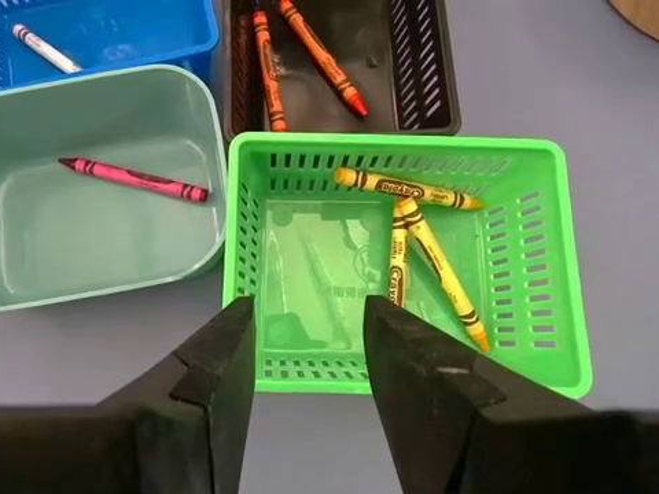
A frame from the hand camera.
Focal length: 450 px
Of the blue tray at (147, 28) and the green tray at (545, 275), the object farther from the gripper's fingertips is the blue tray.
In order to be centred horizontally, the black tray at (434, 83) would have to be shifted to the left.
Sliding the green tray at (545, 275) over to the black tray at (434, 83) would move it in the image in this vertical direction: up.
